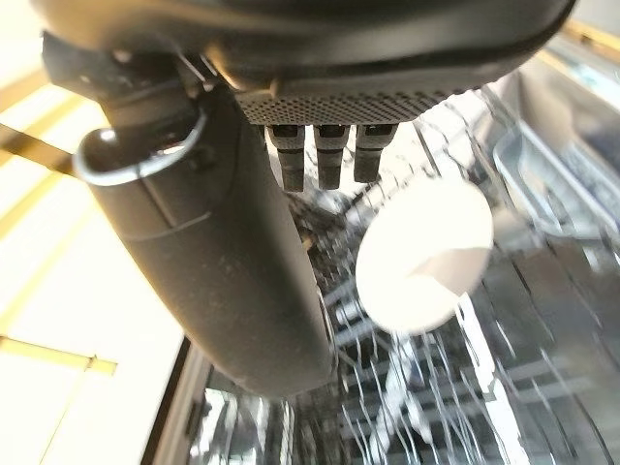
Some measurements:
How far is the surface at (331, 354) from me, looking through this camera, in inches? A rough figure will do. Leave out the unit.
4
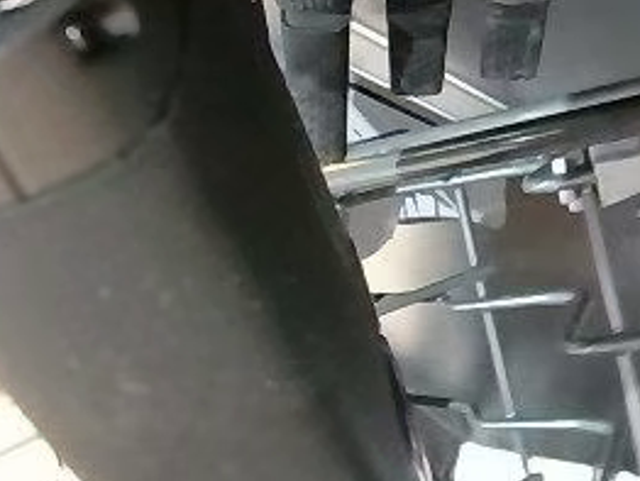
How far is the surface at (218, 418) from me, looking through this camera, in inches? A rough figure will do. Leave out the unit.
3
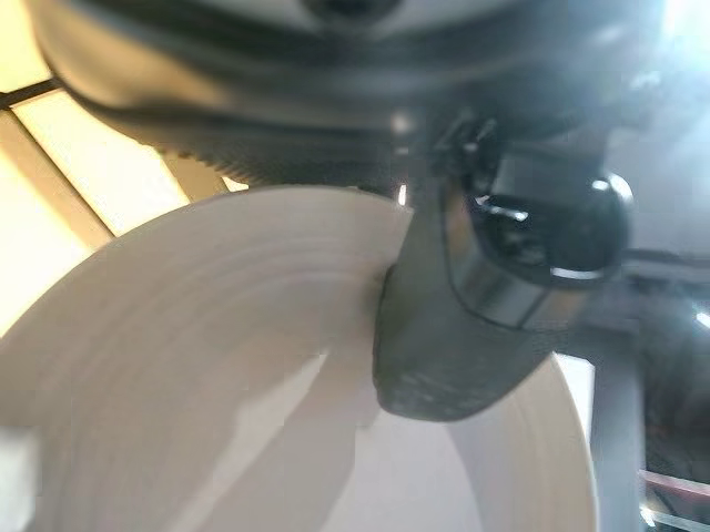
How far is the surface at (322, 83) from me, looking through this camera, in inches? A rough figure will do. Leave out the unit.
3
